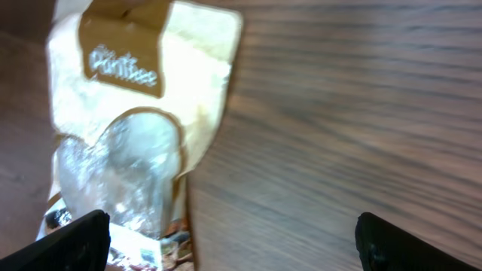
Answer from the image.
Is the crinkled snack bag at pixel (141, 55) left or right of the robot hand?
Left.
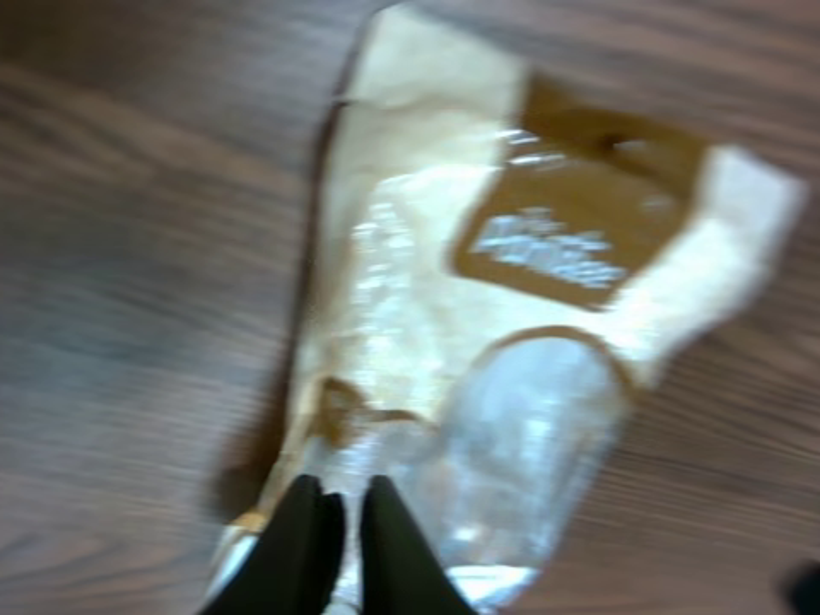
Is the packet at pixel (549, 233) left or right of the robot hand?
Right.
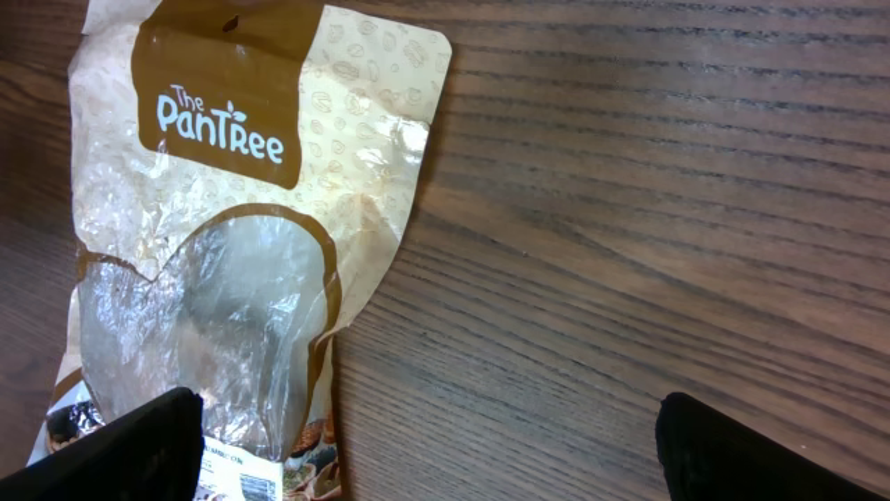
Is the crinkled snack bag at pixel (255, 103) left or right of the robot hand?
Left.
